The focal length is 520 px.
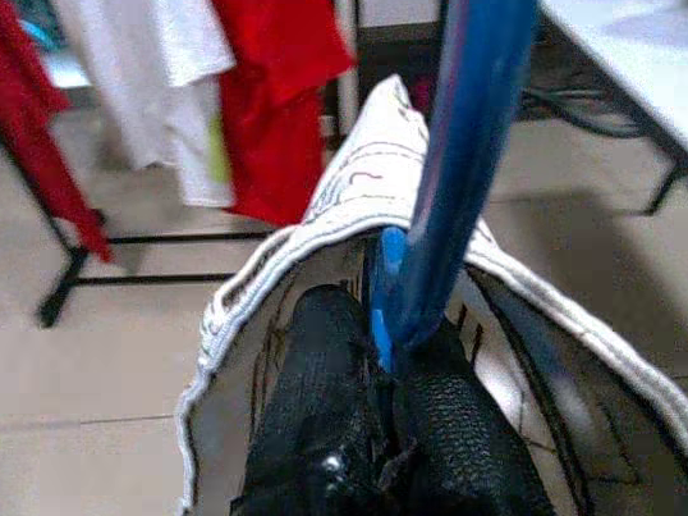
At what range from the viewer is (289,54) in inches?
28.18

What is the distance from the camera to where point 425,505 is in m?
0.057

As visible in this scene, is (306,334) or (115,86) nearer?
(306,334)

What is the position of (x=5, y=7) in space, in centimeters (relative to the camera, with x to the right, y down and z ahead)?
(-47.0, -34.8, 70.3)

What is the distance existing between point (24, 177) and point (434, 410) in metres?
1.128

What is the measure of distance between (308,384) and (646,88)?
0.329m

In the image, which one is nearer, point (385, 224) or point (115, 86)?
point (385, 224)

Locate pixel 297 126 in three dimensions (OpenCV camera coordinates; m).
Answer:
(-0.077, -0.217, 0.846)

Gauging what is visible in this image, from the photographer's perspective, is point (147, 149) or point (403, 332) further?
point (147, 149)

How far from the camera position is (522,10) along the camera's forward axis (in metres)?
0.058

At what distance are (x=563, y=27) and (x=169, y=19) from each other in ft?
1.700

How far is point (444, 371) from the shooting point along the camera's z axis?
65 millimetres

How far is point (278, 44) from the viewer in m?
0.712

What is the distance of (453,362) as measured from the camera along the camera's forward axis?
66 millimetres

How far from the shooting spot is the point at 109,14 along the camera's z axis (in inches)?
32.83

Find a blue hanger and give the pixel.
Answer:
(454,154)

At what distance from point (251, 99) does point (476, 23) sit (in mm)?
815

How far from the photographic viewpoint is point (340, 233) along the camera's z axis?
85 mm
